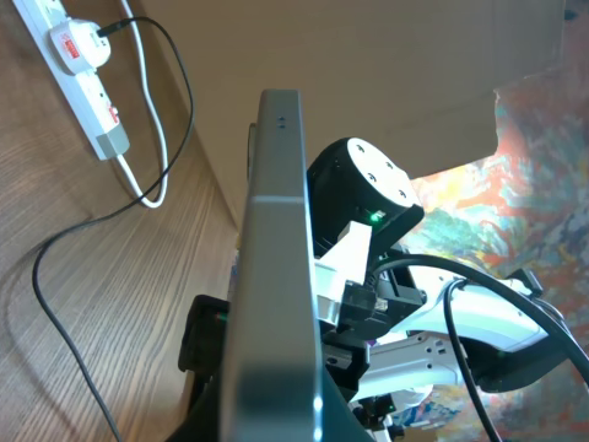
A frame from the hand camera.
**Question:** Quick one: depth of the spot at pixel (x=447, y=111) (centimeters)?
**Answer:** Approximately 89.3 cm

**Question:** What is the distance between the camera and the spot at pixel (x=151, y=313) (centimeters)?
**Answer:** Approximately 49.4 cm

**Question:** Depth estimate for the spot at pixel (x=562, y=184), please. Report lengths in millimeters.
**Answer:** Approximately 2753 mm

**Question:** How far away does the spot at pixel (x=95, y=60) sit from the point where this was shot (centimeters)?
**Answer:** Approximately 41.6 cm

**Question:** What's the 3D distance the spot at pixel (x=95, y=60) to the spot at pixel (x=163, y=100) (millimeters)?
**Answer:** Approximately 324 mm

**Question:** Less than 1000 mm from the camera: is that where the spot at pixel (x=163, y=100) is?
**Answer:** Yes

